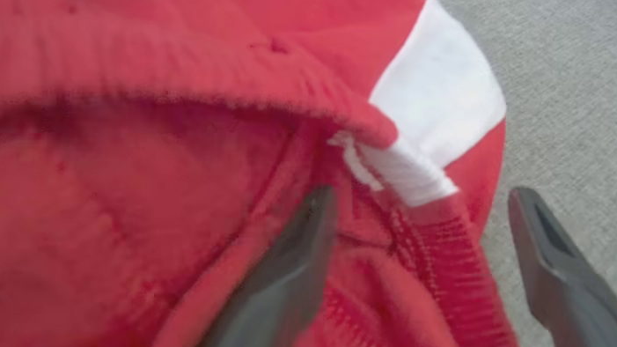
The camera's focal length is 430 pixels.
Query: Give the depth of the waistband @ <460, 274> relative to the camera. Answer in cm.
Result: The waistband @ <460, 274> sits 10.1 centimetres from the camera.
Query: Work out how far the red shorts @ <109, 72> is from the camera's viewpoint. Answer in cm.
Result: The z-distance from the camera to the red shorts @ <109, 72> is 7.6 centimetres.
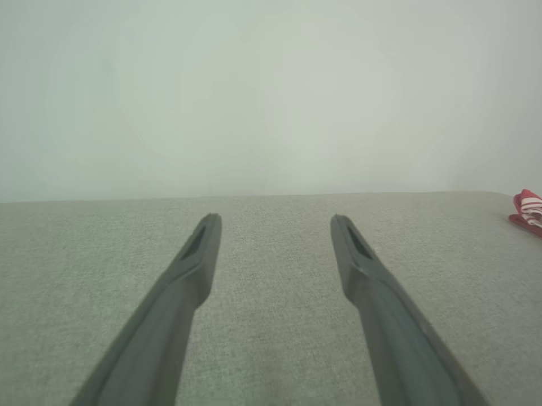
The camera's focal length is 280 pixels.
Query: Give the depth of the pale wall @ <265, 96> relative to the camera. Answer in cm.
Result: The pale wall @ <265, 96> sits 48.0 centimetres from the camera.
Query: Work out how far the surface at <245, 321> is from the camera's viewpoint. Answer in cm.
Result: The z-distance from the camera to the surface at <245, 321> is 17.0 centimetres.
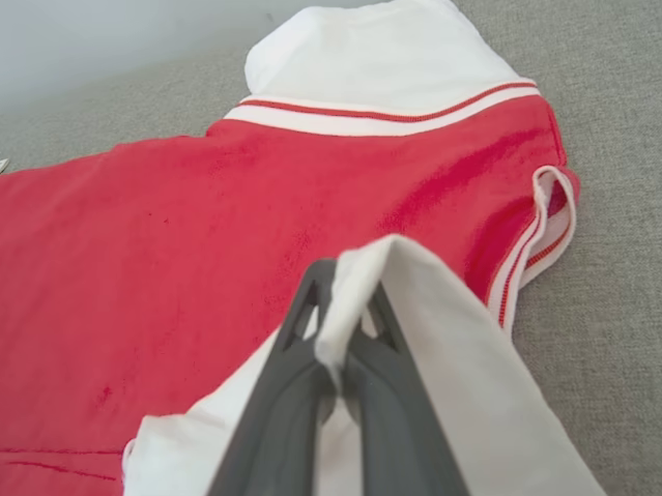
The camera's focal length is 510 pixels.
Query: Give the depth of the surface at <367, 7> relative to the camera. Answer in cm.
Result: The surface at <367, 7> sits 29.1 centimetres from the camera.
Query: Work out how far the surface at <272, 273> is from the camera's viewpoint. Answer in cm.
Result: The z-distance from the camera to the surface at <272, 273> is 22.3 centimetres.
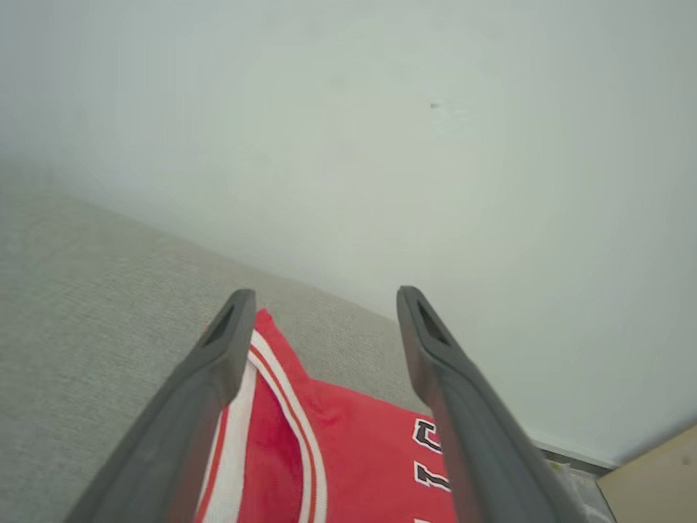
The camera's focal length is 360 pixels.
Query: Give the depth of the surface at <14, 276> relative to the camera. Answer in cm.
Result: The surface at <14, 276> sits 21.4 centimetres from the camera.
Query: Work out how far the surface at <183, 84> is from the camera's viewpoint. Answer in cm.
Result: The z-distance from the camera to the surface at <183, 84> is 42.0 centimetres.
